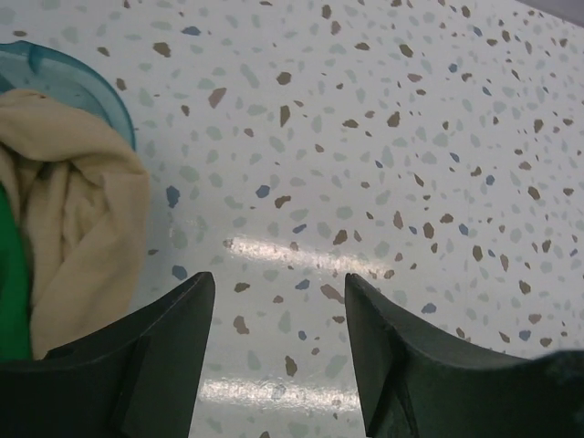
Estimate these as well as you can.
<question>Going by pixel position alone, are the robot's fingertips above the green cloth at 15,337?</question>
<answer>Yes.</answer>
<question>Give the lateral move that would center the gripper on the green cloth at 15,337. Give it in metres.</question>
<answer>Just about 0.156 m to the left.</answer>
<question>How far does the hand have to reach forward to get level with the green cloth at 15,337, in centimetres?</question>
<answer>That'd be 0.7 cm.</answer>
